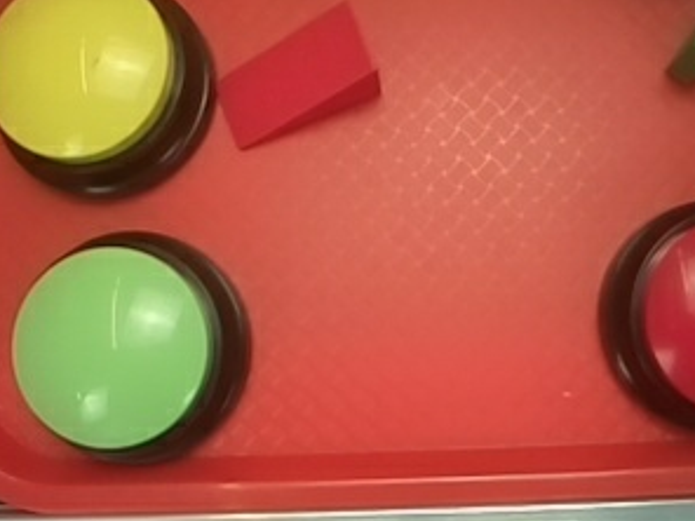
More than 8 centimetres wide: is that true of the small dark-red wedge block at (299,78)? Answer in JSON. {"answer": false}
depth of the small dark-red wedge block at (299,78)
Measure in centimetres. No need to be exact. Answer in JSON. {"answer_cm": 30}
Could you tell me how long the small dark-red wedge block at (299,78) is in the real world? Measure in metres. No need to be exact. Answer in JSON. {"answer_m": 0.06}
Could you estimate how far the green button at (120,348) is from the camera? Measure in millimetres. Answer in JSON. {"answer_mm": 267}
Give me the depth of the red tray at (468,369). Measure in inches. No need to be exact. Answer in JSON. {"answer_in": 12}
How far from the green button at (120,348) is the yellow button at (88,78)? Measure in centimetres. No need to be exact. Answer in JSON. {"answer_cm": 10}
